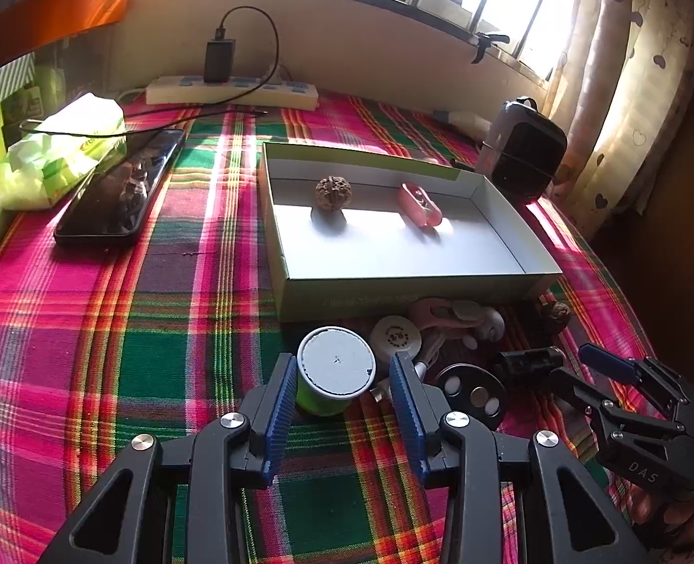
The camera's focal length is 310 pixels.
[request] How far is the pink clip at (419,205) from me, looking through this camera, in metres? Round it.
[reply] about 0.25 m
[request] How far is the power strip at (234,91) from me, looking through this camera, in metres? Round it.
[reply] about 0.34 m
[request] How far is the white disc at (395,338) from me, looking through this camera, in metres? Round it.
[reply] about 0.16 m
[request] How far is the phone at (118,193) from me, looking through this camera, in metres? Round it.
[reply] about 0.18 m
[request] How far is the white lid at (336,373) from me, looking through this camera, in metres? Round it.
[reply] about 0.12 m
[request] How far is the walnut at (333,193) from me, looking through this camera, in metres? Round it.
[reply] about 0.22 m
